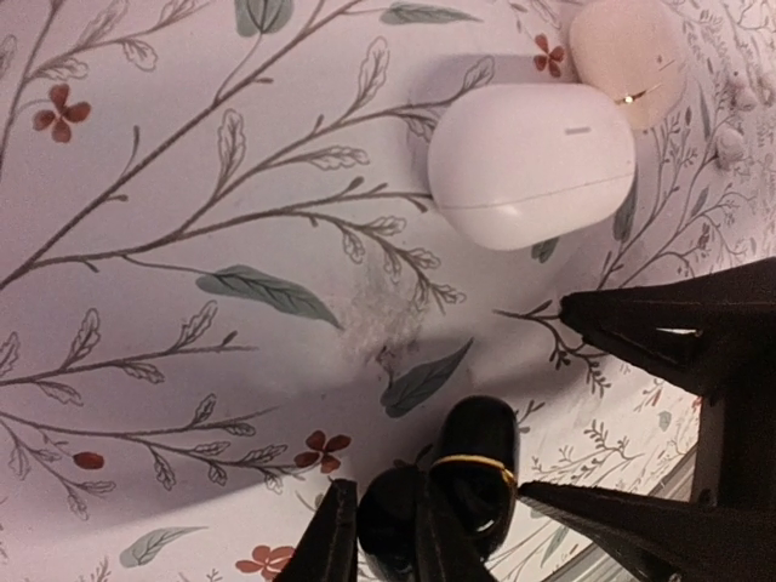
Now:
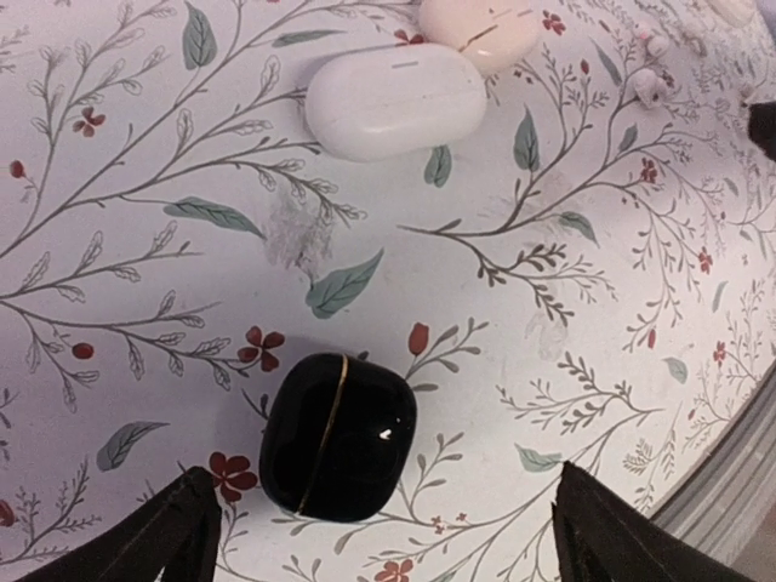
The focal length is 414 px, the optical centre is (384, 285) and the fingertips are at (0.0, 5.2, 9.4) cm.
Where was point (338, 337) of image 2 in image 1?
[408, 434]
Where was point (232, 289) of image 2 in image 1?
[293, 391]
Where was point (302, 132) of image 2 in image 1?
[409, 176]
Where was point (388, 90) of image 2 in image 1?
[555, 169]
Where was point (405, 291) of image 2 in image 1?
[482, 381]
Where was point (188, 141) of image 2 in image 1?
[236, 171]
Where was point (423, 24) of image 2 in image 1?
[578, 47]
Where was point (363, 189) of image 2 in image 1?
[467, 265]
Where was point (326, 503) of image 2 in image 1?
out of view
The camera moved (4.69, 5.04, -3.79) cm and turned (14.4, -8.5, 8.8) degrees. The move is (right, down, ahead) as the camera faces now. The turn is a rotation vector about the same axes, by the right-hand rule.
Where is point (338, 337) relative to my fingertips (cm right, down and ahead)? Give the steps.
In image 1: (408, 434)
Lens distortion: small
With the camera's turn undone = (408, 434) rotated by (-14.4, 8.5, -8.8) degrees = (514, 560)
Disparity in y = 560 - 337 = 223 px
Pixels from centre = 560 - 285 = 275 px
Depth = (focal length · move down - pixels from centre · move ahead) / disparity = (414 · 5.04 - 275 · (-3.79)) / 223 = (2086.56 - (-1042.25)) / 223 = 3128.81 / 223 = 14.0 cm
Right of the camera = (x - centre x) · depth / focal length = (338 - 384) · 14.0 / 414 = -1.6 cm
Down from the camera = (y - centre y) · depth / focal length = (337 - 285) · 14.0 / 414 = 1.8 cm
Offset = (right, down, depth) - fingertips = (-1.6, 1.8, 14.0) - (0.0, 5.2, 9.4) = (-1.6, -3.4, 4.6) cm
Between the fingers? no
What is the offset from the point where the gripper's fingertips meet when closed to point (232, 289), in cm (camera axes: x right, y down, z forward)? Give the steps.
In image 1: (293, 391)
Lens distortion: small
With the camera's turn undone = (293, 391) rotated by (-14.4, 8.5, -8.8) degrees = (377, 518)
Disparity in y = 518 - 289 = 229 px
Pixels from centre = 518 - 285 = 233 px
Depth = (focal length · move down - pixels from centre · move ahead) / disparity = (414 · 5.04 - 233 · (-3.79)) / 229 = (2086.56 - (-883.07)) / 229 = 2969.63 / 229 = 13.0 cm
Right of the camera ≈ -5.0 cm
Down from the camera ≈ 0.1 cm
Offset = (right, down, depth) - fingertips = (-5.0, 0.1, 13.0) - (0.0, 5.2, 9.4) = (-5.0, -5.1, 3.6) cm
Between the fingers? no
